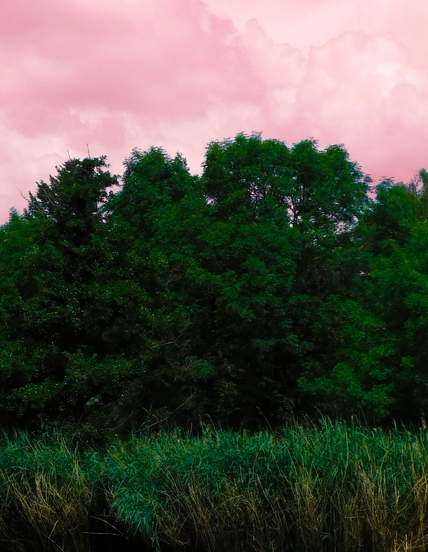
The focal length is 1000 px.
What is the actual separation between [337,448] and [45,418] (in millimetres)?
6659

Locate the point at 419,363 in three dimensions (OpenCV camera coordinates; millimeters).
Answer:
(5444, 2322, 26790)

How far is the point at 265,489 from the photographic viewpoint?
12.7 meters

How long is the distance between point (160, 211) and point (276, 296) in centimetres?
573

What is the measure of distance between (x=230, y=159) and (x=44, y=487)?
17.9 meters

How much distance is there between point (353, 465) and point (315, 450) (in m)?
0.62

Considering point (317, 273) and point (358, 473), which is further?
point (317, 273)

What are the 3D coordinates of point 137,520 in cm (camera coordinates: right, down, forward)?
(-99, 320, 1289)

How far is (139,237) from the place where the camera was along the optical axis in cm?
2455

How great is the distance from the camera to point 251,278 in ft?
84.4

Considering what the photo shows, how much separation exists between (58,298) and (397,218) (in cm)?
1716

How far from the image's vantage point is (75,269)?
1916 centimetres

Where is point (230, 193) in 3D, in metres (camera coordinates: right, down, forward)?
(0.47, -2.42, 29.62)

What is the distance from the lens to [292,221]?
1181 inches

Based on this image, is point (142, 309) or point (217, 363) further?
point (217, 363)

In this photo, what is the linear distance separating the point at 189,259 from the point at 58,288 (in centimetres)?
881

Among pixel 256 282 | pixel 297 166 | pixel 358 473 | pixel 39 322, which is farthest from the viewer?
pixel 297 166

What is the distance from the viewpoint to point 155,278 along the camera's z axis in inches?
789

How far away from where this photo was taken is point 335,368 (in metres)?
25.8

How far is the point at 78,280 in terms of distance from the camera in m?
19.1

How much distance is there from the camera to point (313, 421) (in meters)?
25.3

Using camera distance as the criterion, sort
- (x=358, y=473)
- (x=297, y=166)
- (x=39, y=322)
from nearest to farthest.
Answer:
1. (x=358, y=473)
2. (x=39, y=322)
3. (x=297, y=166)
